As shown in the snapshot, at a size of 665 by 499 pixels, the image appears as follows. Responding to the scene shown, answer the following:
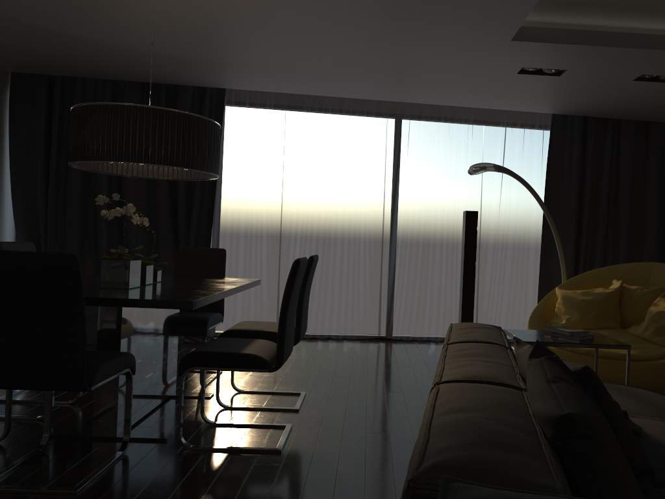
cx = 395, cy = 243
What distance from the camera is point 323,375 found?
451 centimetres

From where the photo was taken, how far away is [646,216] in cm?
629

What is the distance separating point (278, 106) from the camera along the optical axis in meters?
6.07

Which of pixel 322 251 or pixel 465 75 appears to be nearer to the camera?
pixel 465 75

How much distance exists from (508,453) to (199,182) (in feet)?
17.4

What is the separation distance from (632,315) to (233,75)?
13.0ft

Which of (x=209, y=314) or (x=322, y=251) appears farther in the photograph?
(x=322, y=251)

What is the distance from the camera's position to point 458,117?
634cm

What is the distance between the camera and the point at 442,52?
4266 millimetres

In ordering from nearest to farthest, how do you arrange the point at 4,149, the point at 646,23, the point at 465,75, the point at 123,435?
the point at 123,435 → the point at 646,23 → the point at 465,75 → the point at 4,149

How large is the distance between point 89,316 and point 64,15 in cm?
204

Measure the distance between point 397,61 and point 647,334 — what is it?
110 inches

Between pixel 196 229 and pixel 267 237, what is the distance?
2.37 feet

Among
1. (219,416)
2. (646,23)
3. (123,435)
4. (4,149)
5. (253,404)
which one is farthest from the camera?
(4,149)

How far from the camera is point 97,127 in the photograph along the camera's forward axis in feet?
9.66

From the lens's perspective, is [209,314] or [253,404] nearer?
[253,404]

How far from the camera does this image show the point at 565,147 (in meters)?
6.20

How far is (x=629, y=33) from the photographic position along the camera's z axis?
157 inches

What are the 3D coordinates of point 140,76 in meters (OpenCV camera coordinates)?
(-2.35, -1.55, 5.27)

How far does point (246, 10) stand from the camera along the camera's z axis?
364 centimetres

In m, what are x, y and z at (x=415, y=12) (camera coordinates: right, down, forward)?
(0.13, -1.44, 3.55)

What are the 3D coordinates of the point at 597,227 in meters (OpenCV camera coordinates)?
(2.21, -0.18, 6.23)

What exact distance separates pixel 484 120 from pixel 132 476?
5071mm
